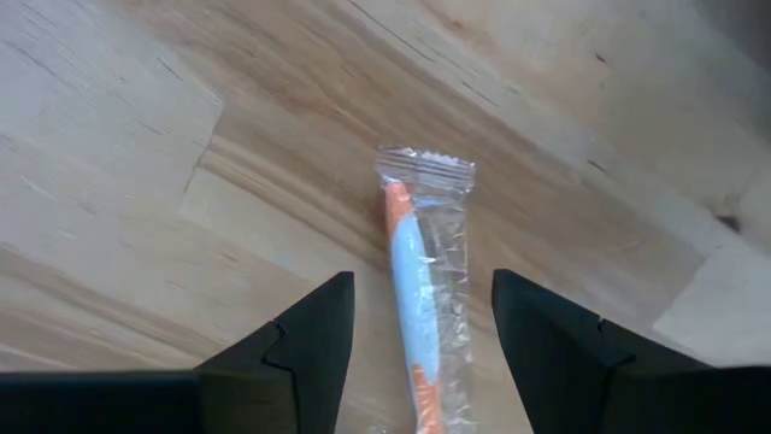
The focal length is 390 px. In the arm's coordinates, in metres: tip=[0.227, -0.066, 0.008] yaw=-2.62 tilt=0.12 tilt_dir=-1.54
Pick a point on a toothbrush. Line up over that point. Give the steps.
Toothbrush: at (416, 303)
Going straight down, the gripper lands at: (423, 261)
Error right in the picture ≈ -0.002 m
Error up in the picture ≈ -0.015 m
Picture right, in the arm's axes = (cos(yaw), sin(yaw)) = (cos(-2.62), sin(-2.62)) = (-0.867, -0.498)
Picture up, in the arm's axes = (-sin(yaw), cos(yaw)) = (0.498, -0.867)
Move = error right × picture right + error up × picture up = -0.002 × (-0.867, -0.498) + (-0.015) × (0.498, -0.867) = (-0.006, 0.014) m
Target = tip + move = (0.227, -0.066) + (-0.006, 0.014) = (0.221, -0.052) m
Length of the move = √((-0.006)² + 0.014²) = 0.015 m
Lined up before moving (within 0.02 m)? 0.015 < 0.02, so yes
